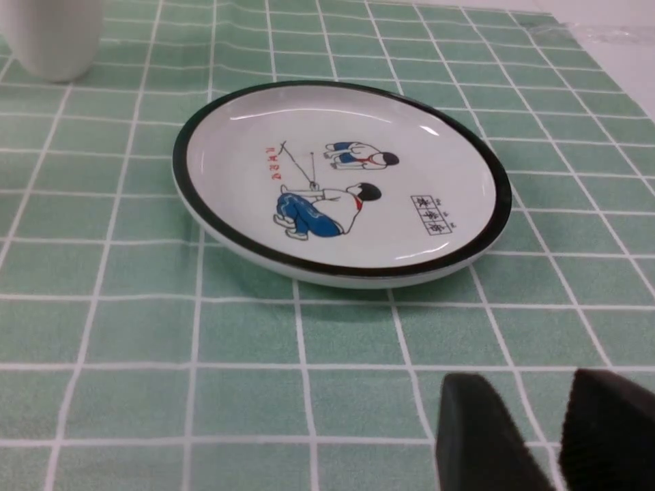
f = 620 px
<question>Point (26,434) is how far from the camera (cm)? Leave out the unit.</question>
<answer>23.1</answer>
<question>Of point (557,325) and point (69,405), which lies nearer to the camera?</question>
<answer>point (69,405)</answer>
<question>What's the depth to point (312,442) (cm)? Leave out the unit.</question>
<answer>24.5</answer>
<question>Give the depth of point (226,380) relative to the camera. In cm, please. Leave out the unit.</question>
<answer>26.2</answer>
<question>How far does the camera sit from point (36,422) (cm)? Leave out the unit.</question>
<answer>23.6</answer>
